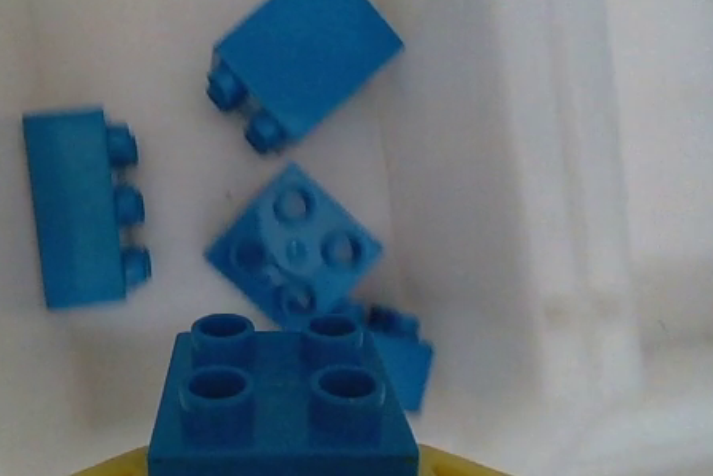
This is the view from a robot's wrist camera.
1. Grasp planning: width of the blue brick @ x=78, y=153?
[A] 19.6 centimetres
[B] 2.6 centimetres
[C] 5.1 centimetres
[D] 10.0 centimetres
B
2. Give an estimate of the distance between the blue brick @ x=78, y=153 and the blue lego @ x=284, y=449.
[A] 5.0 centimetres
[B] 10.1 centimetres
B
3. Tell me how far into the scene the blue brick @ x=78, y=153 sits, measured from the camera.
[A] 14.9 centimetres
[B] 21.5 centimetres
A
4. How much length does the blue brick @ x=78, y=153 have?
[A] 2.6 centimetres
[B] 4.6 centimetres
B
